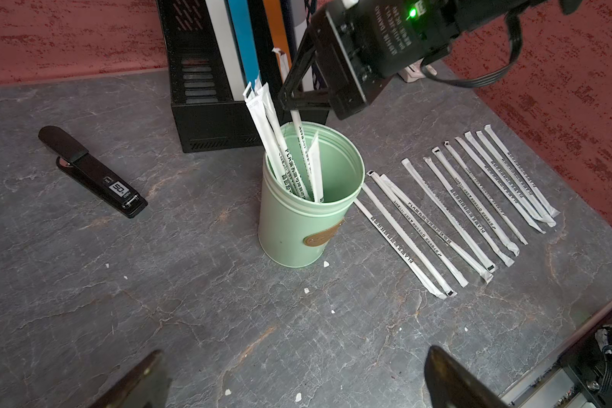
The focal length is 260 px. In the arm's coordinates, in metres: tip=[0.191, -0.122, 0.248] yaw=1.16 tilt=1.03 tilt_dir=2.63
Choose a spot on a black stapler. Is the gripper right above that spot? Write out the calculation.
Black stapler: pixel (89, 170)
Going straight down, the gripper lands at: (262, 377)
Error right in the image ≈ -0.244 m
Error up in the image ≈ 0.219 m
Image right, in the arm's axes = (cos(yaw), sin(yaw)) = (cos(1.16), sin(1.16)) = (0.399, 0.917)
Image up, in the arm's axes = (-sin(yaw), cos(yaw)) = (-0.917, 0.399)
Move = error right × image right + error up × image up = -0.244 × (0.399, 0.917) + 0.219 × (-0.917, 0.399) = (-0.298, -0.136) m
Goal = tip + move = (0.191, -0.122) + (-0.298, -0.136) = (-0.107, -0.258) m
Length of the move = √((-0.298)² + (-0.136)²) = 0.328 m
Lined up (within 0.02 m)? 0.328 ≥ 0.02, so no
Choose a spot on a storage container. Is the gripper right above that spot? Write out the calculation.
Storage container: pixel (290, 232)
Going straight down, the gripper lands at: (262, 377)
Error right in the image ≈ 0.017 m
Error up in the image ≈ 0.129 m
Image right, in the arm's axes = (cos(yaw), sin(yaw)) = (cos(1.16), sin(1.16)) = (0.399, 0.917)
Image up, in the arm's axes = (-sin(yaw), cos(yaw)) = (-0.917, 0.399)
Move = error right × image right + error up × image up = 0.017 × (0.399, 0.917) + 0.129 × (-0.917, 0.399) = (-0.112, 0.067) m
Goal = tip + move = (0.191, -0.122) + (-0.112, 0.067) = (0.079, -0.055) m
Length of the move = √((-0.112)² + 0.067²) = 0.131 m
Lined up (within 0.02 m)? 0.131 ≥ 0.02, so no
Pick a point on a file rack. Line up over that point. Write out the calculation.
File rack: pixel (205, 105)
Going straight down, the gripper lands at: (262, 377)
Error right in the image ≈ -0.108 m
Error up in the image ≈ 0.316 m
Image right, in the arm's axes = (cos(yaw), sin(yaw)) = (cos(1.16), sin(1.16)) = (0.399, 0.917)
Image up, in the arm's axes = (-sin(yaw), cos(yaw)) = (-0.917, 0.399)
Move = error right × image right + error up × image up = -0.108 × (0.399, 0.917) + 0.316 × (-0.917, 0.399) = (-0.333, 0.027) m
Goal = tip + move = (0.191, -0.122) + (-0.333, 0.027) = (-0.142, -0.095) m
Length of the move = √((-0.333)² + 0.027²) = 0.334 m
Lined up to begin with (within 0.02 m)? 0.334 ≥ 0.02, so no
